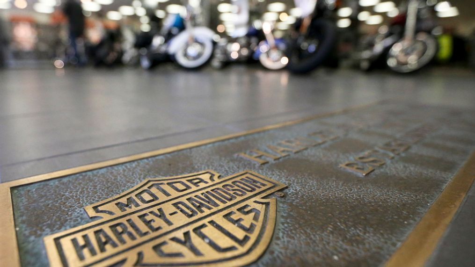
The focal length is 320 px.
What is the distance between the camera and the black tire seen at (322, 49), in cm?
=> 338 cm
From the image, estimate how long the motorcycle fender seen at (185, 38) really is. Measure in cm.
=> 60 cm
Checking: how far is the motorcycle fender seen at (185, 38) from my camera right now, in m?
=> 4.01 m
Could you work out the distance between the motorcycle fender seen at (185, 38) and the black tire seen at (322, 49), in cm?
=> 169 cm
